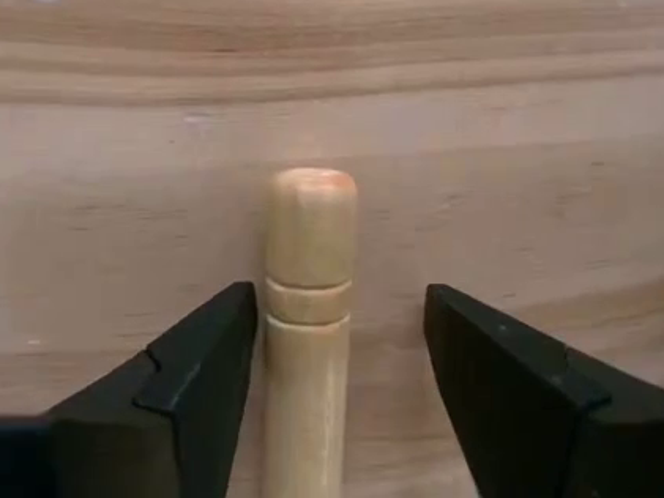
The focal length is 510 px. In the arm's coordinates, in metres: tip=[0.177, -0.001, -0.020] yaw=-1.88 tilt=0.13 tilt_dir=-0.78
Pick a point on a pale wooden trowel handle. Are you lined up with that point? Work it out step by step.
Pale wooden trowel handle: pixel (309, 323)
Where the gripper would land: (349, 301)
Offset right in the picture ≈ -0.010 m
Offset up in the picture ≈ 0.004 m
Picture right, in the arm's axes = (cos(yaw), sin(yaw)) = (cos(-1.88), sin(-1.88)) = (-0.304, -0.953)
Picture up, in the arm's axes = (-sin(yaw), cos(yaw)) = (0.953, -0.304)
Move = offset right × picture right + offset up × picture up = -0.010 × (-0.304, -0.953) + 0.004 × (0.953, -0.304) = (0.007, 0.008) m
Goal = tip + move = (0.177, -0.001) + (0.007, 0.008) = (0.184, 0.007) m
Length of the move = √(0.007² + 0.008²) = 0.011 m
Lined up (within 0.02 m)? 0.011 < 0.02, so yes
